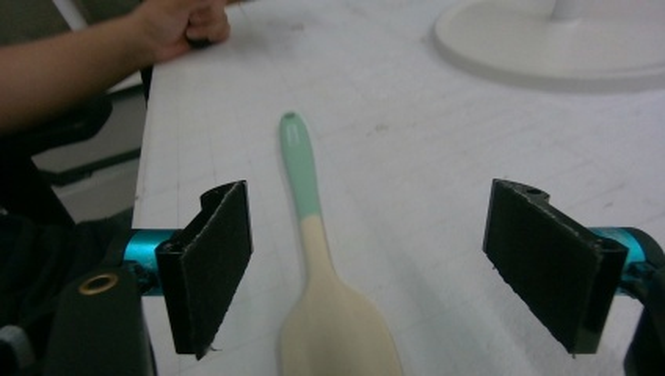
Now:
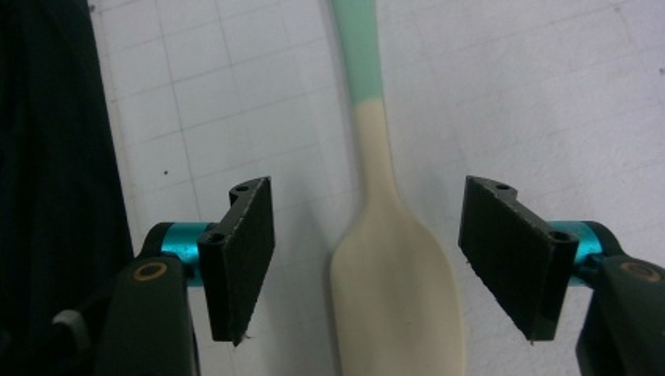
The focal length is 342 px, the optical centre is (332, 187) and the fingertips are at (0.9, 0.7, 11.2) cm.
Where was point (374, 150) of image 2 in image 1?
[315, 245]
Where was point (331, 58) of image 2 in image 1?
[286, 200]
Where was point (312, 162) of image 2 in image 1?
[272, 263]
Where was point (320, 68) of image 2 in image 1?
[279, 206]
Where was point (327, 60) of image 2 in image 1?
[283, 202]
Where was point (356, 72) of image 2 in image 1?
[302, 203]
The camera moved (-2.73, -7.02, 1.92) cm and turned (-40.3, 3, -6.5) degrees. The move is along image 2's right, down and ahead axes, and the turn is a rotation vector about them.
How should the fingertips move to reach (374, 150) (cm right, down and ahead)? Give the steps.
Same point in image 1: (315, 245)
Lens distortion: small
Corrected for the turn = (315, 245) rotated by (40.3, -3, 6.5) degrees = (301, -20)
Shift in y = -20 − 150 = -170 px
Pixels from centre = -20 − 187 = -207 px
Depth = (focal length × move down − pixels from centre × move ahead) ÷ shift = (342 × (-7.02) − (-207) × 1.92) ÷ (-170) = (-2400.84 − (-397.44)) ÷ (-170) = -2003.4 ÷ (-170) = 11.8 cm
Right of the camera = (x − centre x) × depth ÷ focal length = (374 − 332) × 11.8 ÷ 342 = 1.4 cm
Down from the camera = (y − centre y) × depth ÷ focal length = (150 − 187) × 11.8 ÷ 342 = -1.3 cm
From the fingertips = (right, down, depth) − fingertips = (1.4, -1.3, 11.8) − (0.9, 0.7, 11.2) = (0.5, -2.0, 0.6) cm
Between the fingers? maybe
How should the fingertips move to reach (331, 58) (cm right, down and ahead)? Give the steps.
Same point in image 1: (286, 200)
Lens distortion: small
Corrected for the turn = (286, 200) rotated by (40.3, -3, 6.5) degrees = (267, -92)
Shift in y = -92 − 58 = -150 px
Pixels from centre = -92 − 187 = -279 px
Depth = (focal length × move down − pixels from centre × move ahead) ÷ shift = (342 × (-7.02) − (-279) × 1.92) ÷ (-150) = (-2400.84 − (-535.68)) ÷ (-150) = -1865.16 ÷ (-150) = 12.4 cm
Right of the camera = (x − centre x) × depth ÷ focal length = (331 − 332) × 12.4 ÷ 342 = 0.0 cm
Down from the camera = (y − centre y) × depth ÷ focal length = (58 − 187) × 12.4 ÷ 342 = -4.7 cm
From the fingertips = (right, down, depth) − fingertips = (0.0, -4.7, 12.4) − (0.9, 0.7, 11.2) = (-0.9, -5.4, 1.2) cm
Between the fingers? no
